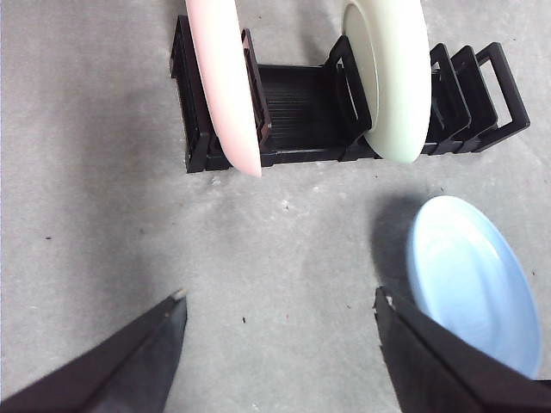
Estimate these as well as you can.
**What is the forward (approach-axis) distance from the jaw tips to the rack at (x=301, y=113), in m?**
0.351

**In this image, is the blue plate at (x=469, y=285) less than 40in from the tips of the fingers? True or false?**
true

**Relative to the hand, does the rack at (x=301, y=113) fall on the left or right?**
right

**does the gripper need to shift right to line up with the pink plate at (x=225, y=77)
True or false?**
false

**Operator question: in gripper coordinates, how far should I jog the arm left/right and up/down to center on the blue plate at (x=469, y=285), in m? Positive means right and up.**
0.220, -0.177

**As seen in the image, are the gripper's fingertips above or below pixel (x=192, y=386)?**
above

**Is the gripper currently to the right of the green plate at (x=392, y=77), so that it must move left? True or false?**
false

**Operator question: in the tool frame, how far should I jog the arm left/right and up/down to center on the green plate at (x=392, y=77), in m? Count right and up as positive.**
0.086, 0.058

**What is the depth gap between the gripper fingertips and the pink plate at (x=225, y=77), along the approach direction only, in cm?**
15.2

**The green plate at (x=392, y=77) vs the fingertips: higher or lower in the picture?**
higher

